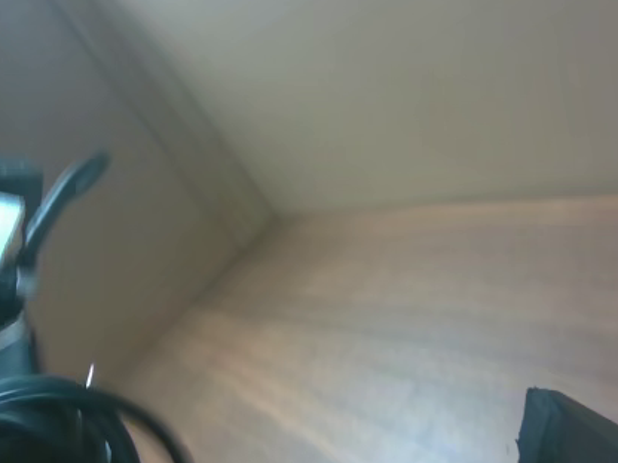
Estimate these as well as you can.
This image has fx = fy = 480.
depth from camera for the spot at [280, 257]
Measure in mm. 892 millimetres
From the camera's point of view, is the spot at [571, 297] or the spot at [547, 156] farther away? the spot at [547, 156]
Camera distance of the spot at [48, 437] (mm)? 82 millimetres
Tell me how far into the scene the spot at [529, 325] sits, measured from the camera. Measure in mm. 440 millimetres
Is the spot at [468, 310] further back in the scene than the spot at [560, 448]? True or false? true
